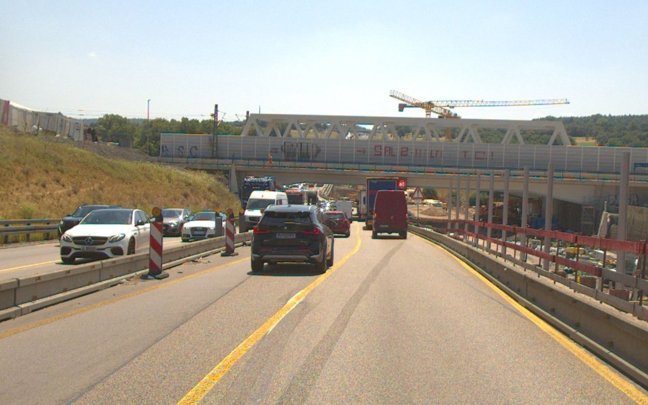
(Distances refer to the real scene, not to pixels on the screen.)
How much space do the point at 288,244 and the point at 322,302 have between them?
18.2ft

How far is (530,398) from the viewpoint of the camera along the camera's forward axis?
6733 mm

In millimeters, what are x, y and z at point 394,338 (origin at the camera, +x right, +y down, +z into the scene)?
(853, 1570, 10040)

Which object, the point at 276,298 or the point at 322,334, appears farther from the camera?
the point at 276,298

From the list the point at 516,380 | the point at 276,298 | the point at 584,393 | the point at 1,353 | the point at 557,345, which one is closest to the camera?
the point at 584,393

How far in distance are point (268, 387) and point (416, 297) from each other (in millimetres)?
7993

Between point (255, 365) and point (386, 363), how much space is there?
1.30 meters

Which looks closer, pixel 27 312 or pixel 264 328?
pixel 264 328

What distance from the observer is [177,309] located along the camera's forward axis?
12.6 m

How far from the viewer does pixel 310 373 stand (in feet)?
25.8

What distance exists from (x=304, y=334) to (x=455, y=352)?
6.98ft

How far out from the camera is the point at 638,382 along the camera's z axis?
7.46m

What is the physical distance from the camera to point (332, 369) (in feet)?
26.1

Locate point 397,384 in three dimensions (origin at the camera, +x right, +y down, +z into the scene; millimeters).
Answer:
(654, 1541, 7364)

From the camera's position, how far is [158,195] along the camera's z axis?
2884 inches

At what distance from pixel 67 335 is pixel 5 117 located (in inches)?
2606

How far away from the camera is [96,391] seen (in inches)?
281

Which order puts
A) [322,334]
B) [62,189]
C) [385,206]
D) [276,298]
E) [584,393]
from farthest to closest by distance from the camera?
1. [62,189]
2. [385,206]
3. [276,298]
4. [322,334]
5. [584,393]

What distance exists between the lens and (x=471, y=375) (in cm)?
777

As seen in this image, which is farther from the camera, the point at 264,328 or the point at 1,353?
the point at 264,328

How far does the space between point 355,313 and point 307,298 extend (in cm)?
202

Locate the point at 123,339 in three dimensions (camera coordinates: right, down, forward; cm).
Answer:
(-229, 150, 974)

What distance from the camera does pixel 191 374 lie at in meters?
7.71
